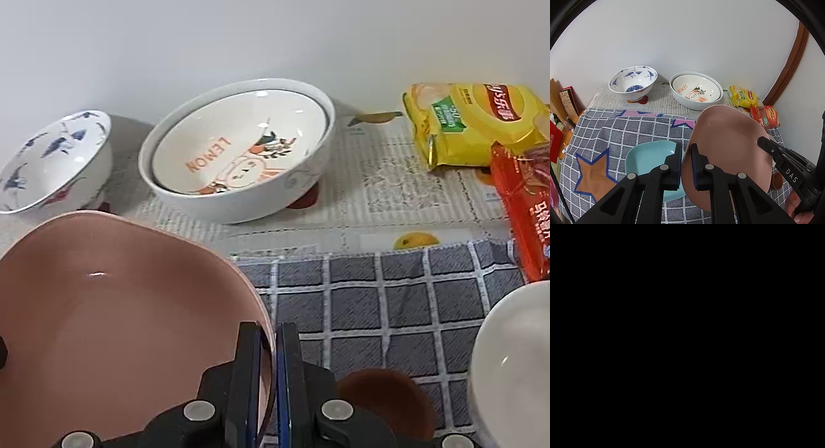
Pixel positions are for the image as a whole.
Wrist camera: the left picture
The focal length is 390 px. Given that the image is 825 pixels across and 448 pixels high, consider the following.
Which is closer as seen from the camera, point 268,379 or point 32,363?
point 268,379

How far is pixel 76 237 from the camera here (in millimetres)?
151

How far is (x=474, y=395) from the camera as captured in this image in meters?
0.17

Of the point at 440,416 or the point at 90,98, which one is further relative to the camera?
the point at 90,98

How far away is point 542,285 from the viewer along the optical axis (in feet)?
0.66

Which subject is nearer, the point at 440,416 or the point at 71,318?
the point at 71,318

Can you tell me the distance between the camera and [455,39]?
0.38 meters

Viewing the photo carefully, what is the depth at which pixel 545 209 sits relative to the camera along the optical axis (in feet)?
0.80

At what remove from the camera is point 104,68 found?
0.42 m

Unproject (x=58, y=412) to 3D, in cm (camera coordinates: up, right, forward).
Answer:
(-7.9, -9.1, 13.1)

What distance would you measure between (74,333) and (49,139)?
419 millimetres

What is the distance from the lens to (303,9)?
37.4 centimetres

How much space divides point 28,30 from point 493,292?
575 millimetres

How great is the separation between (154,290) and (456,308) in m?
0.22

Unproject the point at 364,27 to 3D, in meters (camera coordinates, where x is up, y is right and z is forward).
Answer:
(0.217, 0.100, 0.385)

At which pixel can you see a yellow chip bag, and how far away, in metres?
(475, 123), 0.333 metres

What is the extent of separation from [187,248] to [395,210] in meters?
0.25

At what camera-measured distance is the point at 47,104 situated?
18.01 inches
